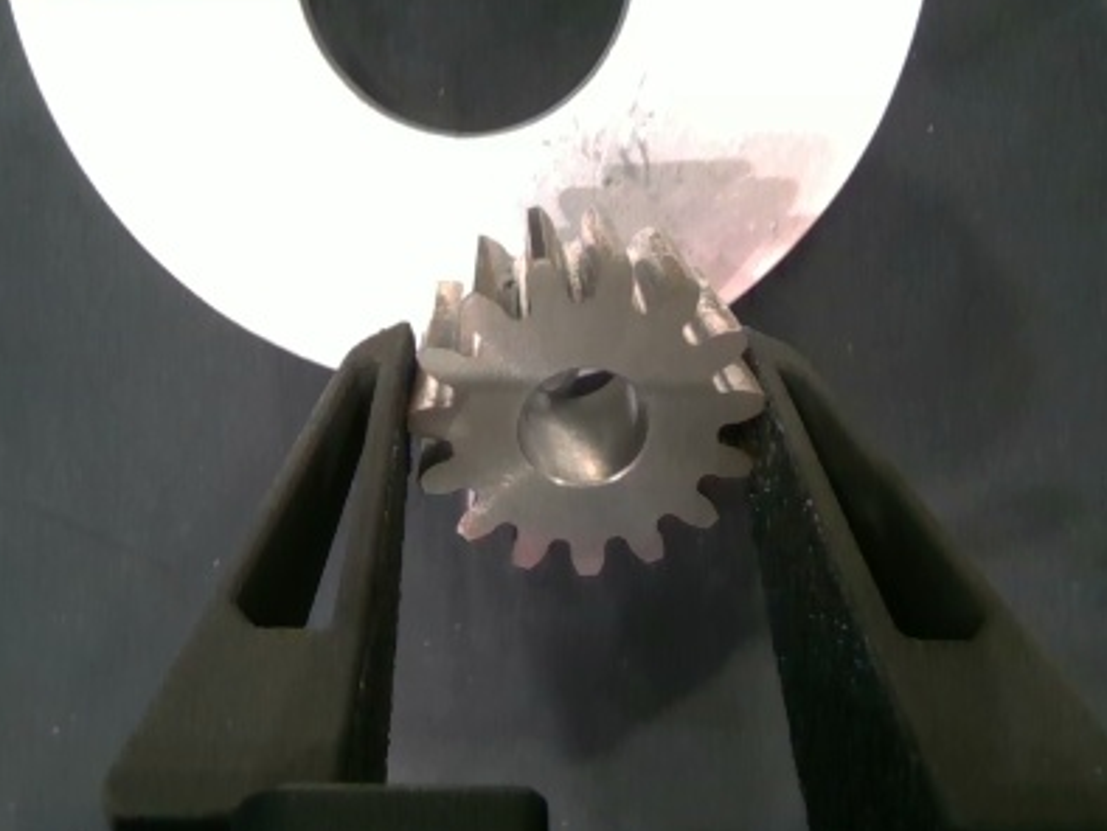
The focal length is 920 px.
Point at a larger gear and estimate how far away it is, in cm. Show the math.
Position in the image: (580, 419)
Edges: (418, 360), (723, 426)
Size in pixels = sqrt((723 - 418)^2 + (426 - 360)^2) = 312 px
Real size ≈ 3.7 cm
Depth = focal length * real size / size in pixels = 920 * 3.7 / 312 = 10.9 cm
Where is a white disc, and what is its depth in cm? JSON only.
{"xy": [304, 206], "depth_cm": 15.3}
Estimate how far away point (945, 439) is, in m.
0.178
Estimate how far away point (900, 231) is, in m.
0.161
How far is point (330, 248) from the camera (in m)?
0.156
